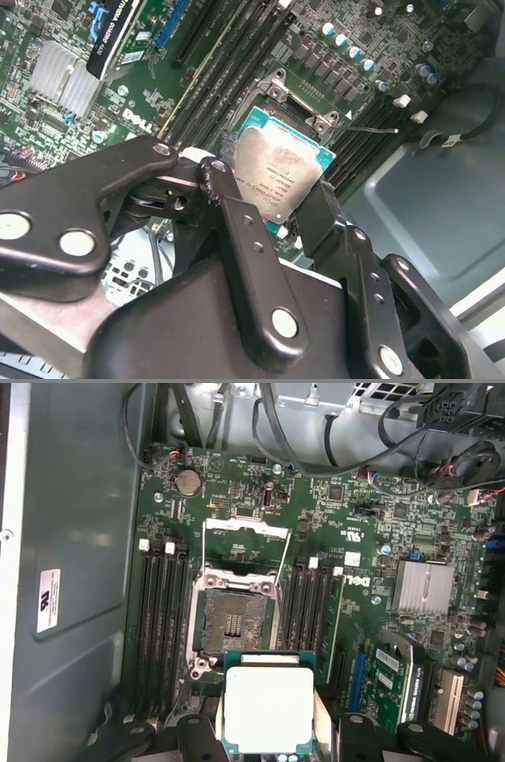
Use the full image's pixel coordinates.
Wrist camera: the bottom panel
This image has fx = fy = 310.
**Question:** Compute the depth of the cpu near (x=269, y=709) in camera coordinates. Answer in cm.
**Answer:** Approximately 14.6 centimeters.

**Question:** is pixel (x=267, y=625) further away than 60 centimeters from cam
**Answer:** No.

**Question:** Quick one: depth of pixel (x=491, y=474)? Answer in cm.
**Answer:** Approximately 26.4 centimeters.

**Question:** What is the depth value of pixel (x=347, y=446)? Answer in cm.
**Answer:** Approximately 27.8 centimeters.

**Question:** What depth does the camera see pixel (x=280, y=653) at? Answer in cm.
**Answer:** Approximately 15.4 centimeters.

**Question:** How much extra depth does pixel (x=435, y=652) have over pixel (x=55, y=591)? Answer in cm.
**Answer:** Approximately 12.1 centimeters.

